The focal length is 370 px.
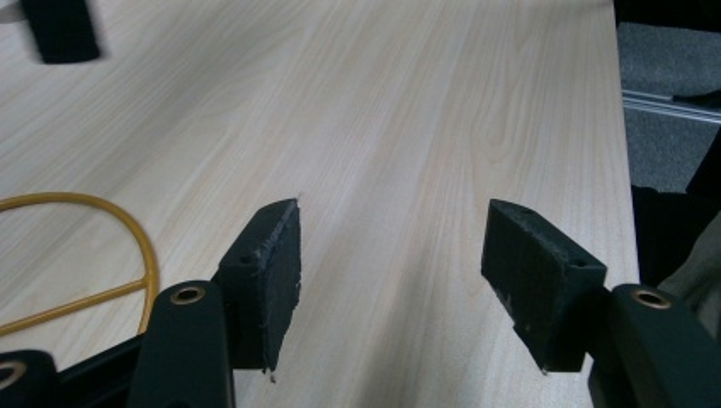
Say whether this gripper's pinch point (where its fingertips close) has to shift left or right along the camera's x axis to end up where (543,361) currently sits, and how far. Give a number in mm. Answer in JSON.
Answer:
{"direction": "right", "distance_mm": 28}

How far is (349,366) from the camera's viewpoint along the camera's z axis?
5.67 inches

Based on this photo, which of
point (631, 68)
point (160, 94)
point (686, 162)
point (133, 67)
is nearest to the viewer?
point (160, 94)

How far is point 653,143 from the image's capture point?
3.515ft

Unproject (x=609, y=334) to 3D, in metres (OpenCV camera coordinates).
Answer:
(0.047, 0.024, 0.068)

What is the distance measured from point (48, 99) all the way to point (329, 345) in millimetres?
267

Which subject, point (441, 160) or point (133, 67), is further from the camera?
point (133, 67)

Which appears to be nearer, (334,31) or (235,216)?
(235,216)

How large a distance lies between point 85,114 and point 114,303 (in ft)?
0.496

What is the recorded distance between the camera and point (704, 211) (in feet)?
0.968

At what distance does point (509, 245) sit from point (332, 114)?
6.60 inches

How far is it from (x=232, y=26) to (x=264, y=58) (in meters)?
0.063

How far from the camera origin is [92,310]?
163 mm

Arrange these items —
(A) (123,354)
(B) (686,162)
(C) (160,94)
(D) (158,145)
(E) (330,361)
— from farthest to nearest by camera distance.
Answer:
(B) (686,162) → (C) (160,94) → (D) (158,145) → (E) (330,361) → (A) (123,354)

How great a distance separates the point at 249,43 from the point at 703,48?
1.747m

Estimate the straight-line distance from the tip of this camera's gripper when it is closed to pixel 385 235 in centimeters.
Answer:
6.8

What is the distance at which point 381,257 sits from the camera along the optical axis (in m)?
0.172

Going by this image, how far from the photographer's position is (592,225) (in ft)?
0.584

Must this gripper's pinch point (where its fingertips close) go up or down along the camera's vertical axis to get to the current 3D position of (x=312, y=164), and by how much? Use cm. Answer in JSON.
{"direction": "up", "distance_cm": 2.9}

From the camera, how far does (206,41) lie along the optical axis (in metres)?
0.294

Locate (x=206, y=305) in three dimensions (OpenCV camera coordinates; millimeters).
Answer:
(-27, 18, 65)

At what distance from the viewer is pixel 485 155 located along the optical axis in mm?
208

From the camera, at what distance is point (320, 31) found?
0.295 meters

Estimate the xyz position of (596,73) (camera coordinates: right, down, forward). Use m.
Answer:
(0.161, -0.088, 0.248)

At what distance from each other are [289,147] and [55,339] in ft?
0.465

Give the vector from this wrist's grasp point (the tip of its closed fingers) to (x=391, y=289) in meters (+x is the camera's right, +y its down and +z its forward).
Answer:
(0.004, 0.032, 0.050)

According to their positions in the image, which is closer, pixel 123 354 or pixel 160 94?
pixel 123 354
